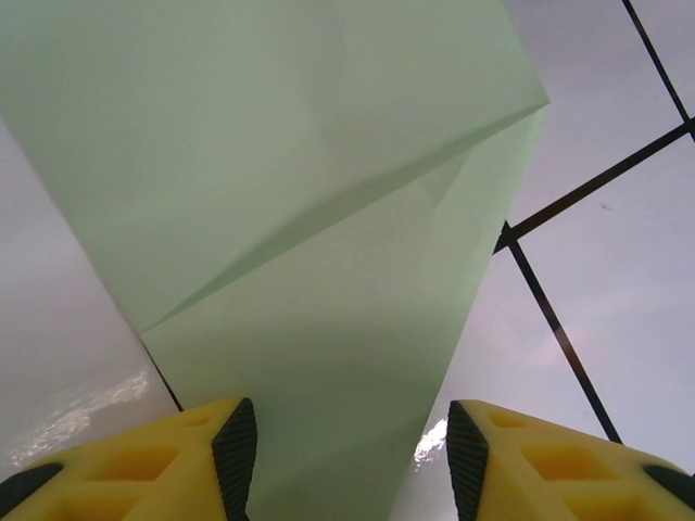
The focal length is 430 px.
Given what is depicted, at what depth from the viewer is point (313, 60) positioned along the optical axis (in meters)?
0.12

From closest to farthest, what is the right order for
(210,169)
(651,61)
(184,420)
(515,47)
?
(184,420)
(210,169)
(515,47)
(651,61)

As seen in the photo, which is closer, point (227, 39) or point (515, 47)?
point (227, 39)

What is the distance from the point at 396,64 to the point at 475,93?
27 mm

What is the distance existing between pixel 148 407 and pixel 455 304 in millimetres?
81

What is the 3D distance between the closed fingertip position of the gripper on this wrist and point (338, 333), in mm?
21

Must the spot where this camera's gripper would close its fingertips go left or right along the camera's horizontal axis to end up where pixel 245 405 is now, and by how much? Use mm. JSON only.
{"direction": "left", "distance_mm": 22}

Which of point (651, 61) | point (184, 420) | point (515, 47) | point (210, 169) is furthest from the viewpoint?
point (651, 61)

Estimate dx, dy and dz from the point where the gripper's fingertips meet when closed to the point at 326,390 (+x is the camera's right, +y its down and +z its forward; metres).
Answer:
(-0.006, -0.003, 0.010)

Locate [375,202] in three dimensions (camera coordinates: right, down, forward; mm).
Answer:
(8, -16, 115)

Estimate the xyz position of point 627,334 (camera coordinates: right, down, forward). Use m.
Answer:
(0.092, 0.023, 0.139)

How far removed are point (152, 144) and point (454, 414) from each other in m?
0.09

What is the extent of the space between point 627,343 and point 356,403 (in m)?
0.10

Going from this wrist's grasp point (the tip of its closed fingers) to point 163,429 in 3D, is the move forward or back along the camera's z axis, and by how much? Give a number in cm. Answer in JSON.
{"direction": "back", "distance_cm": 1.8}

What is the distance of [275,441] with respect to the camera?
0.10 meters

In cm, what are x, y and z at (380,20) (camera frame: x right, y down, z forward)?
(1.0, -7.1, 12.5)

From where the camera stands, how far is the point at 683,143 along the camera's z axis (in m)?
0.16

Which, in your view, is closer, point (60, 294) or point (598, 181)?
point (60, 294)

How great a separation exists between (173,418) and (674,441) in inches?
6.06

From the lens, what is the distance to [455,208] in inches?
4.84

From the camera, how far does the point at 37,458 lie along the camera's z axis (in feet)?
0.28

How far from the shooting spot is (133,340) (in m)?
0.10

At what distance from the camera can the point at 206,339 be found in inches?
3.87

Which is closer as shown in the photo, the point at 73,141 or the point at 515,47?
the point at 73,141

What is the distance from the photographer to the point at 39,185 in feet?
0.31

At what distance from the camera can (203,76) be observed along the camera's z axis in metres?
0.11
